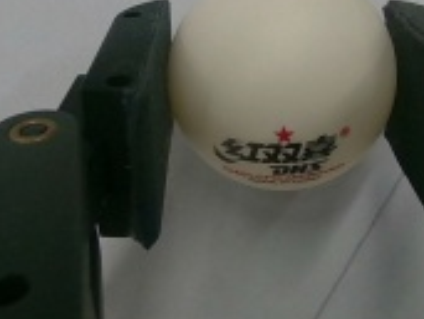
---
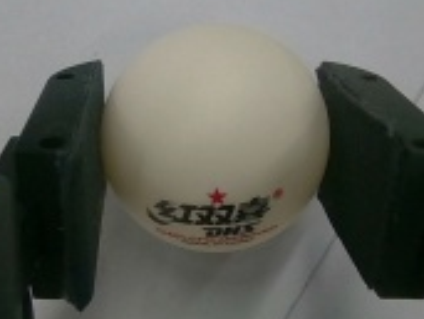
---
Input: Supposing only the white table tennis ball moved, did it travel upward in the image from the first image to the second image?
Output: no
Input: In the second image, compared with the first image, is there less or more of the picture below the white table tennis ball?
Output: less
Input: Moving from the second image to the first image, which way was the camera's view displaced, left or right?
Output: left
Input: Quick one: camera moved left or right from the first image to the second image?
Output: right
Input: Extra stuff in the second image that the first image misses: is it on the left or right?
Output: right
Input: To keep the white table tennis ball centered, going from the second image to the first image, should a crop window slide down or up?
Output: up
